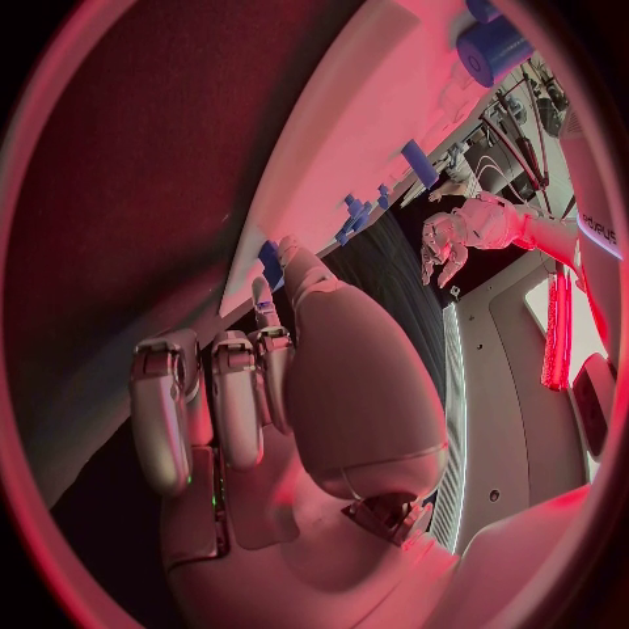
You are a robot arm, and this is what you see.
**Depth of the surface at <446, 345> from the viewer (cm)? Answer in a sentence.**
The camera is separated from the surface at <446, 345> by 204.6 centimetres.

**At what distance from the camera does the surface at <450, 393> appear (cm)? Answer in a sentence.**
From the viewpoint of this photo, the surface at <450, 393> is 152.0 centimetres away.

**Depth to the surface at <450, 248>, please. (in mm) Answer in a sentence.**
The camera sees the surface at <450, 248> at a depth of 296 millimetres.

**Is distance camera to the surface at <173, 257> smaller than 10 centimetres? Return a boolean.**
true

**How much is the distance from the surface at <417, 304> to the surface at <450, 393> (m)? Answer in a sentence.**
Going straight from the surface at <417, 304> to the surface at <450, 393> covers 0.901 metres.

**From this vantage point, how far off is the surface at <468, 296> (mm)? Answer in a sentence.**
Relative to the camera, the surface at <468, 296> sits at a depth of 2287 millimetres.

